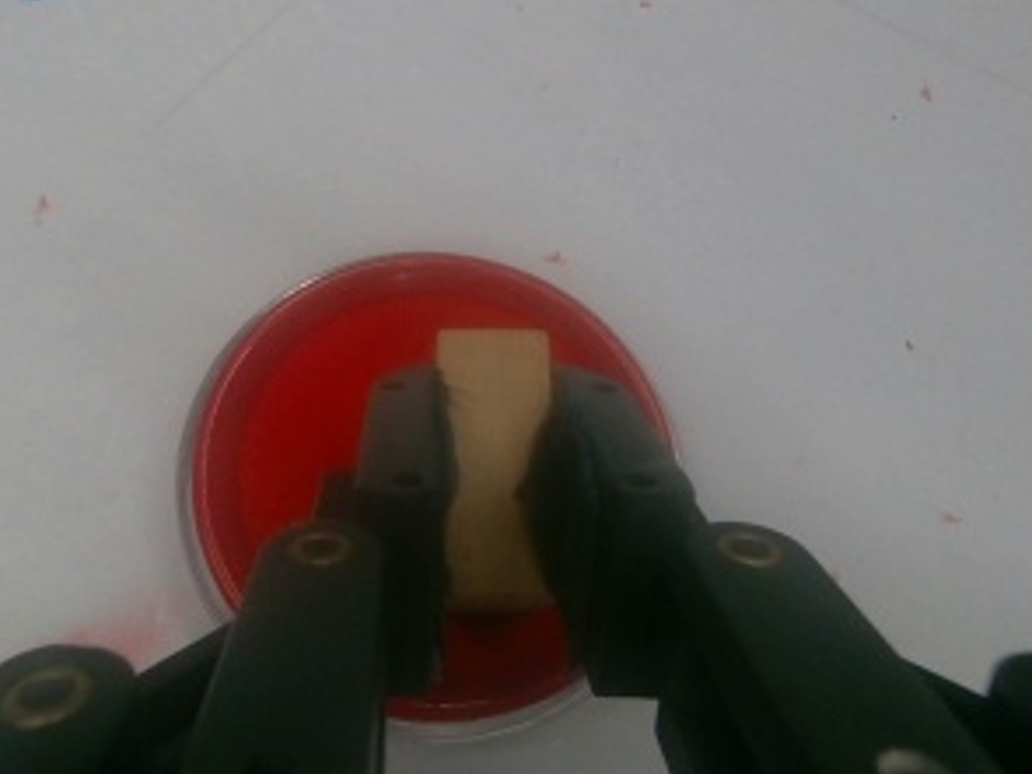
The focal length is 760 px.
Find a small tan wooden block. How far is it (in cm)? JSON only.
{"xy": [495, 365], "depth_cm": 10.0}
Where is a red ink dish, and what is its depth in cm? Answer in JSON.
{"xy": [351, 330], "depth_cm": 12.7}
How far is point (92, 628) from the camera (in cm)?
11.9
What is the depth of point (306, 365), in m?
0.124
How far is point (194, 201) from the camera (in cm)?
15.1
